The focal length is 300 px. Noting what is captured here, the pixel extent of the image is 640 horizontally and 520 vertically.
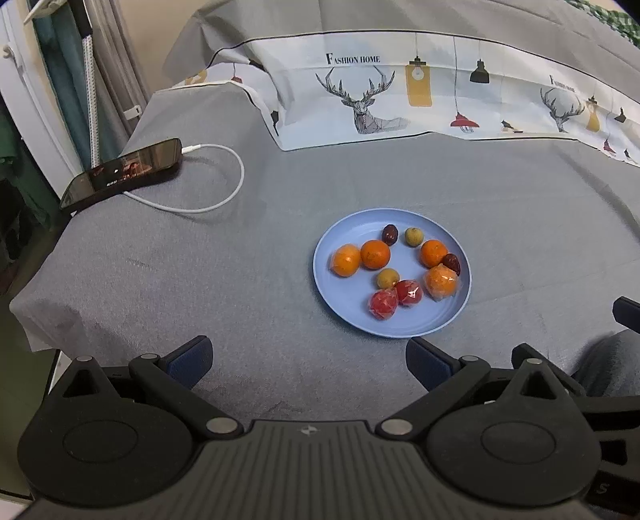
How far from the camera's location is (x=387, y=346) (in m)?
0.313

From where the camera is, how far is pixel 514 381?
2.80 inches

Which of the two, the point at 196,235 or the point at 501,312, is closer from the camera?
the point at 196,235

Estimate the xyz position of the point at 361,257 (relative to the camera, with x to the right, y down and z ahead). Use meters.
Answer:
(0.061, -0.012, 0.365)

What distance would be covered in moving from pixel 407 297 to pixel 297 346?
134 millimetres

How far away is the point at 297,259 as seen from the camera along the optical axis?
0.379m

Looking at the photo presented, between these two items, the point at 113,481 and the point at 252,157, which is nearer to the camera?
the point at 113,481

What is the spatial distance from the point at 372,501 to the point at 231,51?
30.25 inches

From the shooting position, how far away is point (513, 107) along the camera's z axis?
1.877 feet

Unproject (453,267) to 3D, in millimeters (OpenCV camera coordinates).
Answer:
(175, 1, 338)

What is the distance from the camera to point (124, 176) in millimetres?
270

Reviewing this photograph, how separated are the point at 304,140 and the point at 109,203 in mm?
433

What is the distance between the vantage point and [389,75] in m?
0.583

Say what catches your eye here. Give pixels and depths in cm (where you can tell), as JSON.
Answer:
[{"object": "black phone", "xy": [122, 173], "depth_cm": 27.5}, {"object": "looping white charging cable", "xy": [243, 175]}, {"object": "deer-print pillowcase", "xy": [400, 100], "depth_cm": 61.1}, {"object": "grey cloth", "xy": [200, 280], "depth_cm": 26.1}, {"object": "round pale-blue plastic plate", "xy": [344, 312], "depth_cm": 33.5}]

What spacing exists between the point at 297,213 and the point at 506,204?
0.363m

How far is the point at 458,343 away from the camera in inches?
12.03

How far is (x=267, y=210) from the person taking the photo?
42.1cm

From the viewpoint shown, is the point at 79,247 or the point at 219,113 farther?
the point at 219,113
